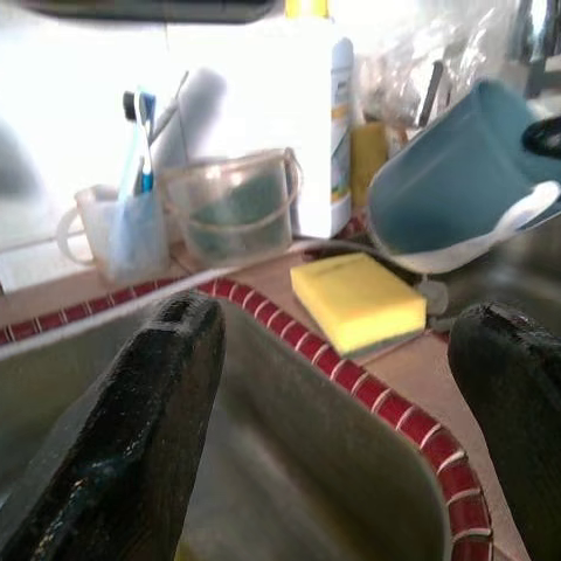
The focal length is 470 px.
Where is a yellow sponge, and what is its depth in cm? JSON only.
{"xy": [362, 306], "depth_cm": 32.6}
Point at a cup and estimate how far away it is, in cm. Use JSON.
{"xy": [443, 193], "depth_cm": 24.7}
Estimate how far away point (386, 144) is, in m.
0.585
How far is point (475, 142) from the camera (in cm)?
22.9
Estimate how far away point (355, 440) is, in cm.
31.0
